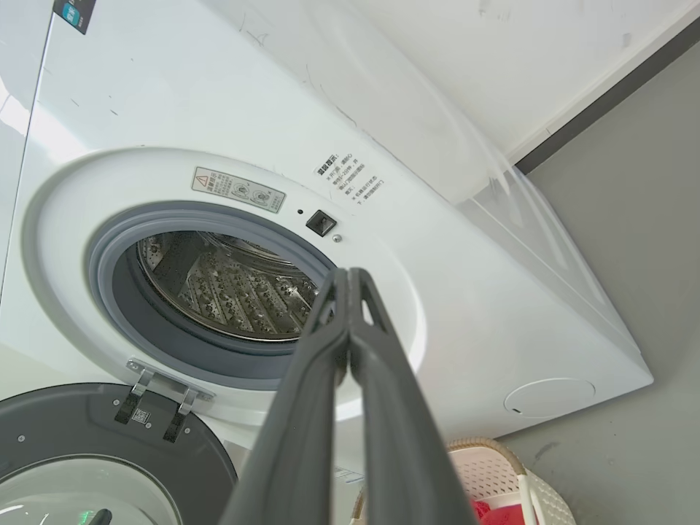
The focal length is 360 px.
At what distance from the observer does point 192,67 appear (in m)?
0.238

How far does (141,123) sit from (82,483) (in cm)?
48.9

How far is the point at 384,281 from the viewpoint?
1.251ft

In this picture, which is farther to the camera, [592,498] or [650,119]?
[650,119]

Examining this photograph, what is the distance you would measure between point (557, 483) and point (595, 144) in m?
0.671

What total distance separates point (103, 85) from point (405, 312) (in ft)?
1.130

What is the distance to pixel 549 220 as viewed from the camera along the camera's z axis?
0.639 metres

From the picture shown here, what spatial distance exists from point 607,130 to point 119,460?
1076mm

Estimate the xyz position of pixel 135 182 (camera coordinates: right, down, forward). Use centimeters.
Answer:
(-19.8, -7.4, 32.3)

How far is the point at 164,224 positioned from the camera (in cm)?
35.0

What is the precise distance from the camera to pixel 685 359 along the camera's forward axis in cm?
45.1

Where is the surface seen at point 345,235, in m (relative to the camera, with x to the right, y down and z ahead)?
(-0.005, -0.026, 0.348)

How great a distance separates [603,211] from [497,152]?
0.757 ft

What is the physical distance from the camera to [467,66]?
0.754 m

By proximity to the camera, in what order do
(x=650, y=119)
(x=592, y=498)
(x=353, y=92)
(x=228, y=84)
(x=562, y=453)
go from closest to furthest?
(x=228, y=84) → (x=353, y=92) → (x=592, y=498) → (x=562, y=453) → (x=650, y=119)

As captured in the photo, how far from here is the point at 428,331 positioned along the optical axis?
0.402 m

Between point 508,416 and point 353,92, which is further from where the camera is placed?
point 508,416

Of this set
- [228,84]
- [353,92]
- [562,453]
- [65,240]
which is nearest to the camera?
[228,84]

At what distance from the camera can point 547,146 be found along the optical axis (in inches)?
33.56

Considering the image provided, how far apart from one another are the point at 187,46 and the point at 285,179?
119 mm

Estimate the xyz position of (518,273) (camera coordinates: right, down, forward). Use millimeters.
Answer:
(158, 10, 339)

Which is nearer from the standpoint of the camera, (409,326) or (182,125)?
(182,125)

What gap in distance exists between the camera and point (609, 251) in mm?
617
